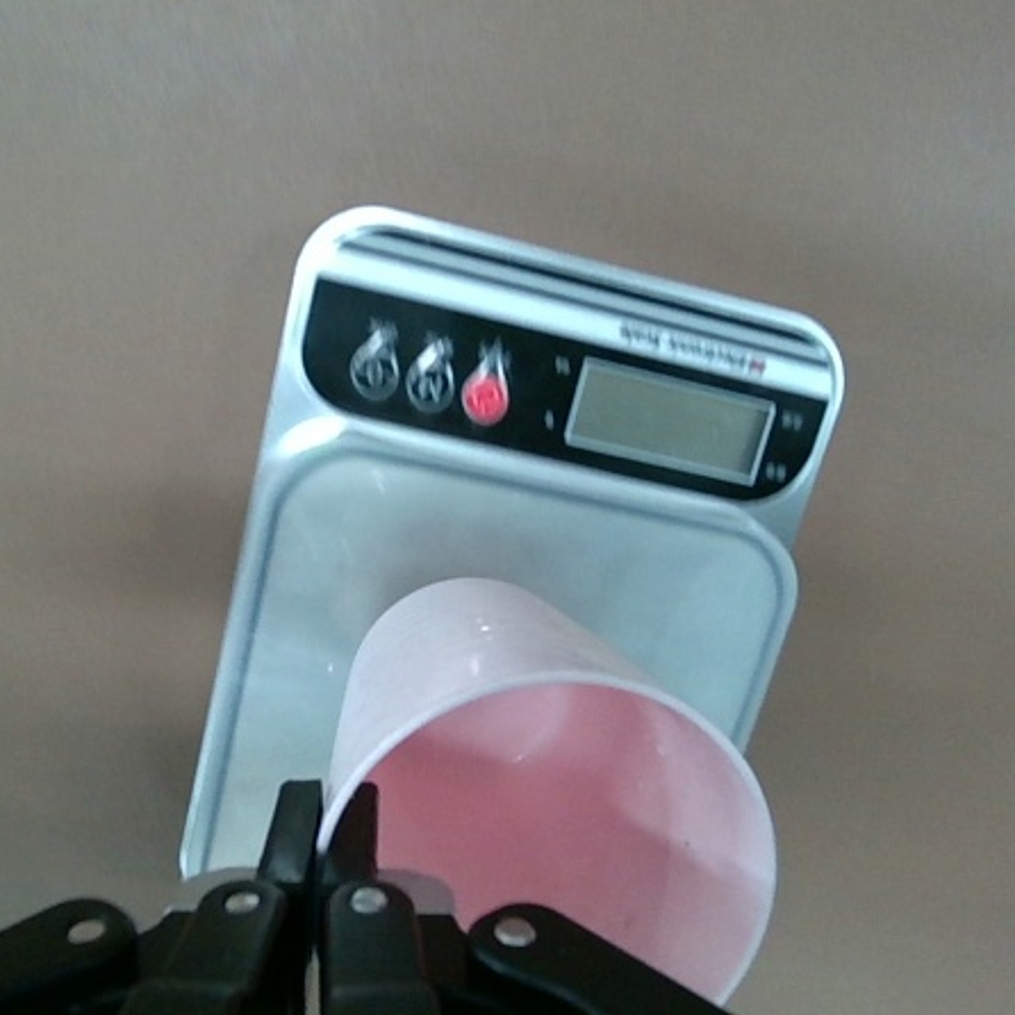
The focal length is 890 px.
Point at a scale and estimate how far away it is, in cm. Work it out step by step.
Position in the image: (590, 435)
Endpoints: (247, 534), (781, 640)
Apparent size = √((781 − 247)² + (640 − 534)²) = 544 px
Real size ≈ 14.0 cm
Depth = focal length × real size / apparent size = 890 × 14.0 / 544 = 22.9 cm
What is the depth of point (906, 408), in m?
0.252
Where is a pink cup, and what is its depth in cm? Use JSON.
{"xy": [545, 777], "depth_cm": 20.9}
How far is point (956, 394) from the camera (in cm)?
25.2
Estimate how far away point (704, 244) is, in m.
0.237
